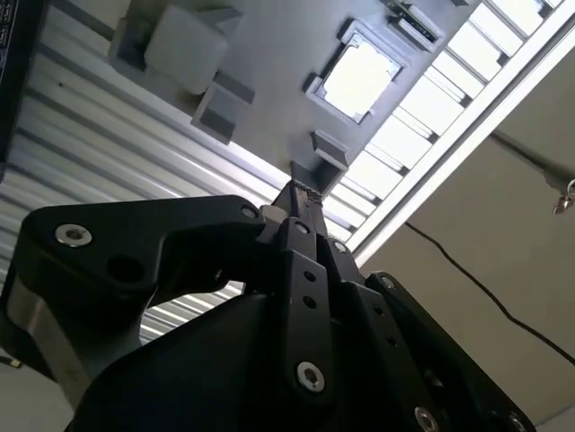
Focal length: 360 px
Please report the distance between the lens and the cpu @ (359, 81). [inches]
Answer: roughly 10.9 in
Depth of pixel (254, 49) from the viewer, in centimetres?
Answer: roughly 27.8 cm
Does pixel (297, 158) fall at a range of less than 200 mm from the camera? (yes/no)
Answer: no
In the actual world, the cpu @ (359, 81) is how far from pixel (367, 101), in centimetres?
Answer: roughly 1.7 cm
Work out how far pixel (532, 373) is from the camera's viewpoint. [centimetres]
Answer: roughly 188.9 cm
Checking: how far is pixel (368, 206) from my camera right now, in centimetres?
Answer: roughly 36.2 cm
